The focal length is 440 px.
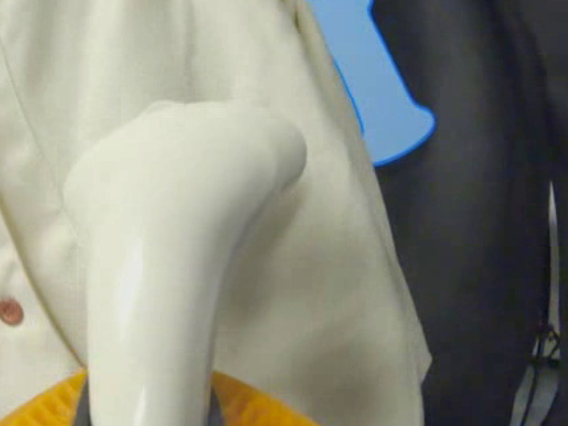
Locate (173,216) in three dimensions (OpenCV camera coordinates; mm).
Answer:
(-29, 1, 111)

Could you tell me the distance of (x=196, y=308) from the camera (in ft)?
0.361

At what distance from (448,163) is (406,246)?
159 mm

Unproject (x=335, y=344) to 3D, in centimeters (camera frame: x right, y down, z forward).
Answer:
(3.0, 7.5, 21.4)

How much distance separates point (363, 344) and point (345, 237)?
0.211 ft

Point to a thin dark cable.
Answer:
(530,400)

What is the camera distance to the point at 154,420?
0.096 m

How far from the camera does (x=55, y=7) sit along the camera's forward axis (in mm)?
178

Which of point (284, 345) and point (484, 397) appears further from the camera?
point (484, 397)

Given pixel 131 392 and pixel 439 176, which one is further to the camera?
pixel 439 176

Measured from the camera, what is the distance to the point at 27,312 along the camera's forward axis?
0.161m

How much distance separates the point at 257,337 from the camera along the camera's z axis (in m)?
0.204

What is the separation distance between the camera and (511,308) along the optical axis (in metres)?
0.713

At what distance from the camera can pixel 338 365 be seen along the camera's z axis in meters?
0.214

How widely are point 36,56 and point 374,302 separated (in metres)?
0.222

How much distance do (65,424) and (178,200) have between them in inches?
3.05

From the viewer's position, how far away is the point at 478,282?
2.204 ft

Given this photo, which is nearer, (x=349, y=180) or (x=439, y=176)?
(x=349, y=180)

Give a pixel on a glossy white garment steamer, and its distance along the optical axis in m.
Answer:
(161, 266), 0.108 m
